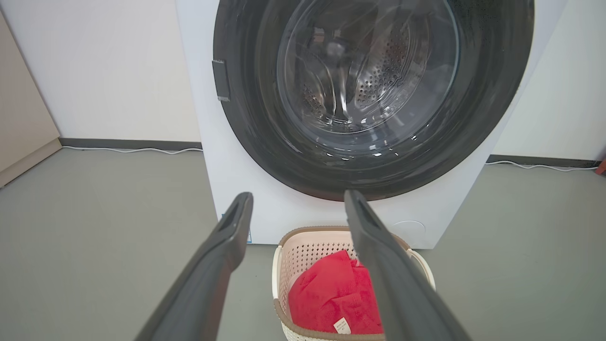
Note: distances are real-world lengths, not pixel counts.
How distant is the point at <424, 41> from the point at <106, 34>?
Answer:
133 centimetres.
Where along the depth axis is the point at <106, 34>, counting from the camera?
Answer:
102 centimetres.
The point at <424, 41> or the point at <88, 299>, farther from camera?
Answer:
The point at <88, 299>.
